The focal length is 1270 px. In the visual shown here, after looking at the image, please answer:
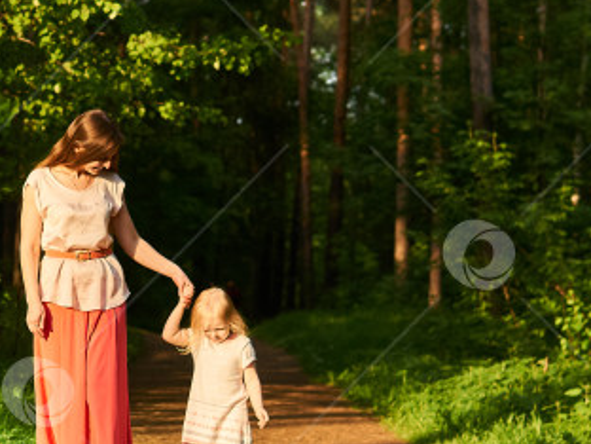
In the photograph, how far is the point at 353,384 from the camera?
52.1 feet

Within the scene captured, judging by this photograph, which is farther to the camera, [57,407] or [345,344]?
[345,344]

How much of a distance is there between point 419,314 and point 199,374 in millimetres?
16843

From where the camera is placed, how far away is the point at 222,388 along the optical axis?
7.36 metres

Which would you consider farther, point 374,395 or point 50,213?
point 374,395

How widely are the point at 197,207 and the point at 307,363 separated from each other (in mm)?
19403

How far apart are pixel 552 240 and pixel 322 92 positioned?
29.4 m

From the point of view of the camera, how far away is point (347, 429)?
12164 millimetres

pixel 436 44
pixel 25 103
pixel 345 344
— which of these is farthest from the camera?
pixel 436 44

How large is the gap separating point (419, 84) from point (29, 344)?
10652mm

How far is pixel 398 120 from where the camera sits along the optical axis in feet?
88.9

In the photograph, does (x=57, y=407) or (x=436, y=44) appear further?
(x=436, y=44)

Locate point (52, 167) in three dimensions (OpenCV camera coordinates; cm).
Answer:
(-137, -31, 708)

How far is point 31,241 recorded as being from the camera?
7017 millimetres

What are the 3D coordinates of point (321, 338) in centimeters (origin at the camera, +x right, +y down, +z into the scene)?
(46, 217, 2376)

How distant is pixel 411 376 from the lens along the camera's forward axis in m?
14.5

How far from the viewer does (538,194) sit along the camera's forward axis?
1797 centimetres

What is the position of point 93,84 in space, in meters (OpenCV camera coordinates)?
(-1.79, -1.23, 11.25)

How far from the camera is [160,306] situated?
48353 millimetres

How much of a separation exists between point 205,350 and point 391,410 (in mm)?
5871

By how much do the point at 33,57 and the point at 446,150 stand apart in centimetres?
1187

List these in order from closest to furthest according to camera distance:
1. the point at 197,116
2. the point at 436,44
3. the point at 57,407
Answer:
1. the point at 57,407
2. the point at 197,116
3. the point at 436,44

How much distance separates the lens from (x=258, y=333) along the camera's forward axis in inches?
1321
